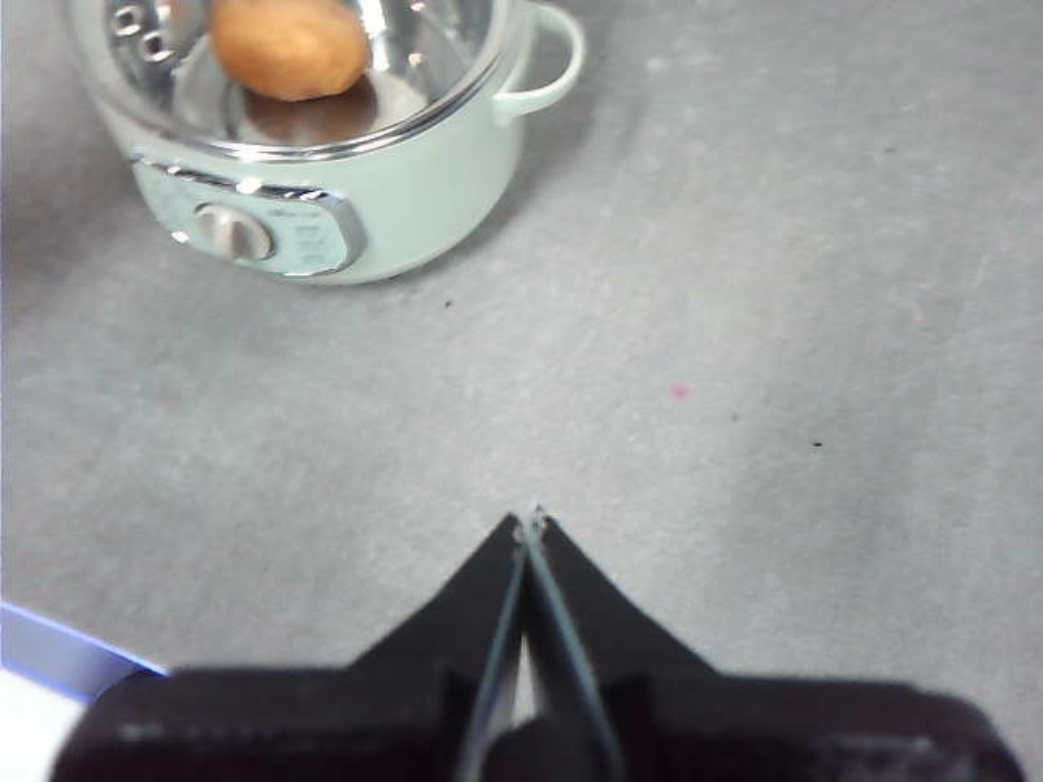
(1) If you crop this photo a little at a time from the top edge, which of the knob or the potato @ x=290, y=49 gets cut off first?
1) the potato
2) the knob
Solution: 1
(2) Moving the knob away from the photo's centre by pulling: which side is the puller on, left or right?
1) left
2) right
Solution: 1
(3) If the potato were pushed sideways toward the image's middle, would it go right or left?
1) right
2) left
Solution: 1
